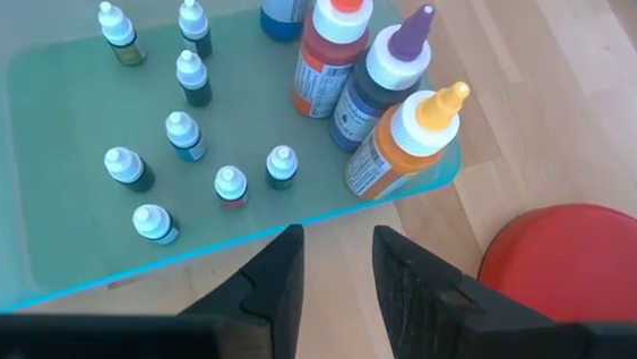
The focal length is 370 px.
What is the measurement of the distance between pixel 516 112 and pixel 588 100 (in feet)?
0.22

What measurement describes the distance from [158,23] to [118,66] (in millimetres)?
44

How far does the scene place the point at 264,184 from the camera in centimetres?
24.2

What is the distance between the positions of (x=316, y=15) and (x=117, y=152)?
125mm

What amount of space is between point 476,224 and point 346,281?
4.00 inches

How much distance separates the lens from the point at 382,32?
0.569ft

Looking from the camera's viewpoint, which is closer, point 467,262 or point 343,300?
point 343,300

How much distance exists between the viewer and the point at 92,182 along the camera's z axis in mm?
224

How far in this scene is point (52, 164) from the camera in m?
0.22

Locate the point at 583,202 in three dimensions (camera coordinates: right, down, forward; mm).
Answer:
(196, 17, 278)

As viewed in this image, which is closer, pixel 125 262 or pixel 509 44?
pixel 125 262

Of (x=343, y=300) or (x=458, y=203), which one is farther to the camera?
(x=458, y=203)

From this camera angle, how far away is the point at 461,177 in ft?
0.88

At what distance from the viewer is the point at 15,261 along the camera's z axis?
20.4cm

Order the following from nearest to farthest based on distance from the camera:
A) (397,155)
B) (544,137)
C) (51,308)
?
1. (397,155)
2. (51,308)
3. (544,137)

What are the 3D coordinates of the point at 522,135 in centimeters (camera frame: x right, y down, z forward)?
(15.5, -3.4, 28.6)

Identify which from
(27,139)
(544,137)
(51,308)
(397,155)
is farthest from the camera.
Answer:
(544,137)

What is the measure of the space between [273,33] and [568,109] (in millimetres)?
239

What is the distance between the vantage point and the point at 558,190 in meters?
0.28

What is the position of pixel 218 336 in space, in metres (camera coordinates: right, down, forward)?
(-0.009, 0.015, 0.033)

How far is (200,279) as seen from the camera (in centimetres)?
22.1

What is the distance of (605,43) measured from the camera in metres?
0.33

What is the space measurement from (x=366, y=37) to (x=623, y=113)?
0.828ft
